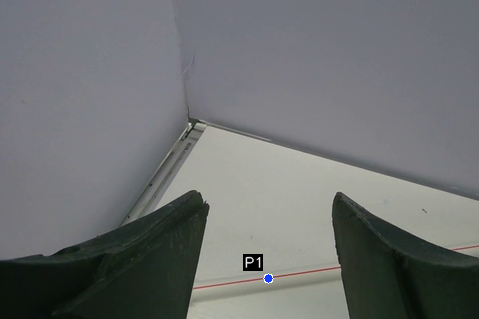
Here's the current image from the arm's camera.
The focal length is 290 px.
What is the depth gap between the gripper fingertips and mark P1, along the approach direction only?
About 7.5 centimetres.
